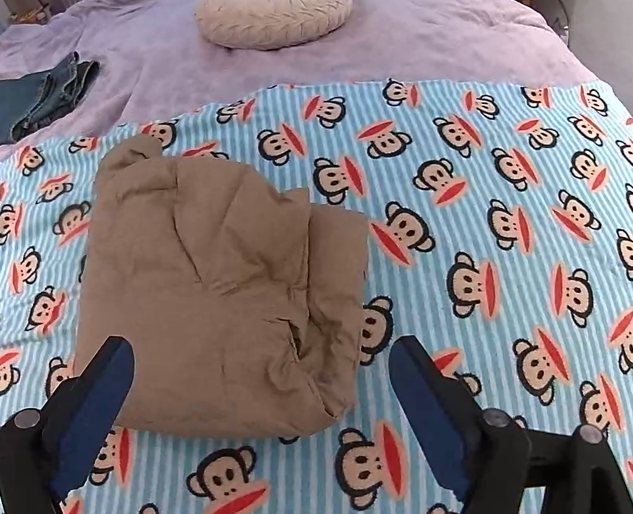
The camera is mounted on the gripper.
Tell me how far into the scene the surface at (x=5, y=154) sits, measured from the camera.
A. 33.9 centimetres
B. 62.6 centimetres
B.
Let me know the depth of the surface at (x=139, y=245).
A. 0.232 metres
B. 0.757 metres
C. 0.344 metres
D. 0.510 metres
C.
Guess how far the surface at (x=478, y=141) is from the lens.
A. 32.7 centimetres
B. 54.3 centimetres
B.
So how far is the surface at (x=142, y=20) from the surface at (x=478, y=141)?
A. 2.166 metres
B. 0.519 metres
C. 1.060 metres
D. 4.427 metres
C.
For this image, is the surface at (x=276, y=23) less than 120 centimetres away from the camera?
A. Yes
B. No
A.
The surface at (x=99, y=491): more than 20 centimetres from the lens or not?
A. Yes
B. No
A.
